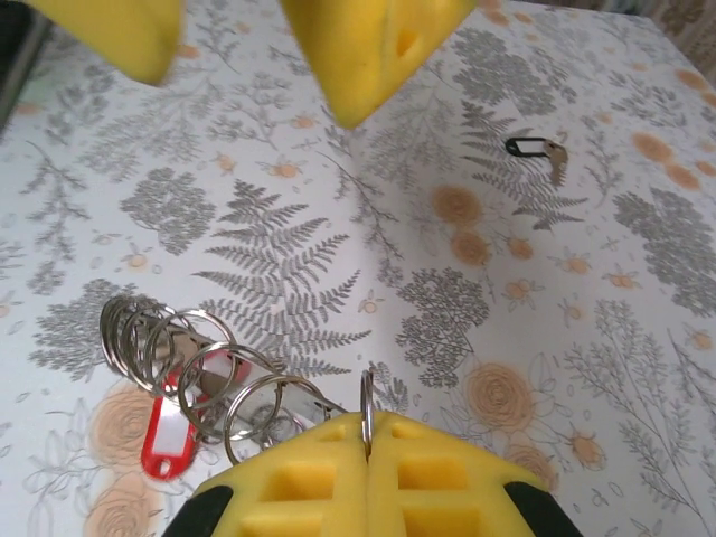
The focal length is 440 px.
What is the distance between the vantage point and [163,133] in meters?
0.325

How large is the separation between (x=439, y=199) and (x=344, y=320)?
13.0 cm

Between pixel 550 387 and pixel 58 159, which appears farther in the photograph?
pixel 58 159

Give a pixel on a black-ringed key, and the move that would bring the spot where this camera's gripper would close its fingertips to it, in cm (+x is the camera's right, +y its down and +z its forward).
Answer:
(537, 149), offset (15.7, -14.2, 29.6)

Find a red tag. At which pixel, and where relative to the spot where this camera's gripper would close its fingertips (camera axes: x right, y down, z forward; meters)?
[166, 434], offset (-0.094, 0.044, 0.114)

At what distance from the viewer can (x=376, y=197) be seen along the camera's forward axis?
32.5 centimetres

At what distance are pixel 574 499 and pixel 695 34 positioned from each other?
65.0 cm

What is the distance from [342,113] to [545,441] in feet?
0.736

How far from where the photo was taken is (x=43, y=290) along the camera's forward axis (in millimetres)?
243

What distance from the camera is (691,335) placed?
301 millimetres

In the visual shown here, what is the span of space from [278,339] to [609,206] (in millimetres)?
294

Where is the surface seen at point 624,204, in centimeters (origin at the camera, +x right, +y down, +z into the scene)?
(22.4, -5.4, 36.8)

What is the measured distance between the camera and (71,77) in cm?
34.3

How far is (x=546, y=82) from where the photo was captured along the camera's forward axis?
0.459 metres

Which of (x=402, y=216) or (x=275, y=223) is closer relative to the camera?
(x=275, y=223)

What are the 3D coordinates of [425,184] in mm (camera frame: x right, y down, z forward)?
(50, -66, 341)

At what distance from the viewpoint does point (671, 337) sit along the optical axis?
0.297m

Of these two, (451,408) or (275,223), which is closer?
(451,408)

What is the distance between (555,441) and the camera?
9.56 inches
